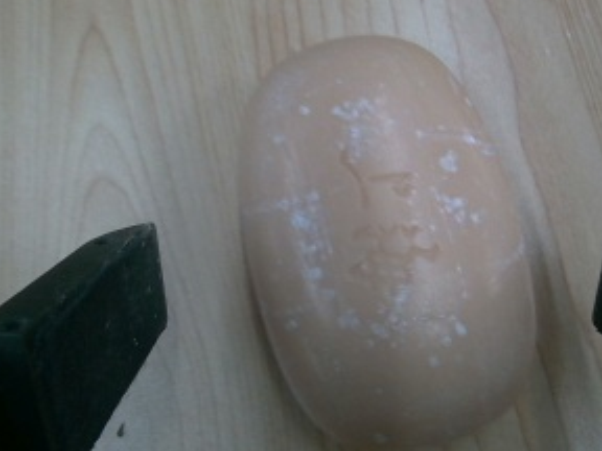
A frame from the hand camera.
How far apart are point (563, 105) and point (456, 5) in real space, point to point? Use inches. 1.6
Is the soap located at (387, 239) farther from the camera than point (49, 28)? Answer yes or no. No
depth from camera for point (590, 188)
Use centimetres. 10.9
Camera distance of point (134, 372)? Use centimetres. 8.4
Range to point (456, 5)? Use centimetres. 12.3
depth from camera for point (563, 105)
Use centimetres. 11.4
